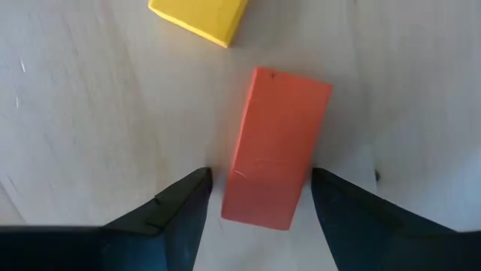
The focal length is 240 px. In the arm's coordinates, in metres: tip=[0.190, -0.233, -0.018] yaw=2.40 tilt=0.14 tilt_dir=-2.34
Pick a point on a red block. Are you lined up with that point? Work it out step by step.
Red block: at (274, 147)
Where the gripper would land: (264, 180)
Gap right in the image ≈ 0.002 m
Gap up in the image ≈ 0.019 m
Image right, in the arm's axes = (cos(yaw), sin(yaw)) = (cos(2.40), sin(2.40)) = (-0.737, 0.675)
Image up, in the arm's axes = (-sin(yaw), cos(yaw)) = (-0.675, -0.737)
Move = gap right × image right + gap up × image up = 0.002 × (-0.737, 0.675) + 0.019 × (-0.675, -0.737) = (-0.014, -0.013) m
New position = tip + move = (0.190, -0.233) + (-0.014, -0.013) = (0.176, -0.246) m
Length of the move = √((-0.014)² + (-0.013)²) = 0.019 m
Lined up (within 0.02 m)? 0.019 < 0.02, so yes
